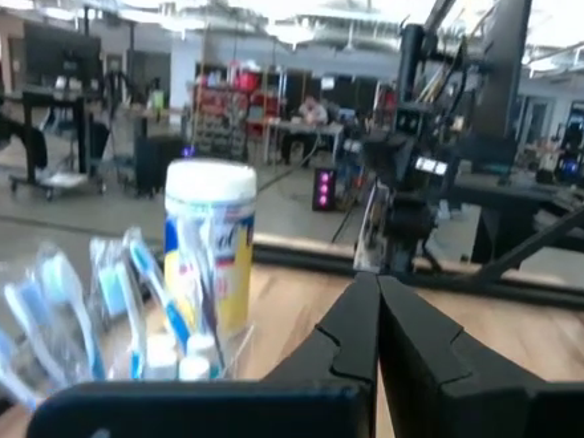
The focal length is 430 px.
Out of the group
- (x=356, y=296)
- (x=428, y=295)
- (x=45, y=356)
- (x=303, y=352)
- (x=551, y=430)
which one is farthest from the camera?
(x=428, y=295)

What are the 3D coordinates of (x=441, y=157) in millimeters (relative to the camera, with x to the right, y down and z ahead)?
(203, -84, 565)

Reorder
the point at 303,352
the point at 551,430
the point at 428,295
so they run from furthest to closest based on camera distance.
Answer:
1. the point at 428,295
2. the point at 303,352
3. the point at 551,430

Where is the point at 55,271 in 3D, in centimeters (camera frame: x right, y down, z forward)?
(-15.4, 3.4, 29.8)

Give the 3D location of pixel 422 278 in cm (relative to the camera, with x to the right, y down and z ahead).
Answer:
(23.8, 10.7, 75.8)

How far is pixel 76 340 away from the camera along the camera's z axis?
0.300 meters

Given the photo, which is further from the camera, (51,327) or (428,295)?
(428,295)

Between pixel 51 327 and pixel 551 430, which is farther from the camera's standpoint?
pixel 51 327

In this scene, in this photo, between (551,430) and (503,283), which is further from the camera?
(503,283)

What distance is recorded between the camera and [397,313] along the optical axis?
81mm

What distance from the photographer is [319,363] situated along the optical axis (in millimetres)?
62

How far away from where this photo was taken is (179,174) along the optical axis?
499 mm

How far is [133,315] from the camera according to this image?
0.951 feet

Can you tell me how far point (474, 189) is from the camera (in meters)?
1.157

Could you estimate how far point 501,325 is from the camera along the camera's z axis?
2.095 ft

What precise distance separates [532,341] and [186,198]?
52.8 centimetres

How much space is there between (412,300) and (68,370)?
27.6 cm

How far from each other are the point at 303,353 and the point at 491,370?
2.8 cm

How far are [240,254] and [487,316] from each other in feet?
1.367

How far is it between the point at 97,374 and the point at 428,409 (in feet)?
0.968

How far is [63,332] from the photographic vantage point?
0.293m

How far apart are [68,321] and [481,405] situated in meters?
0.306

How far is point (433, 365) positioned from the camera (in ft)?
0.199
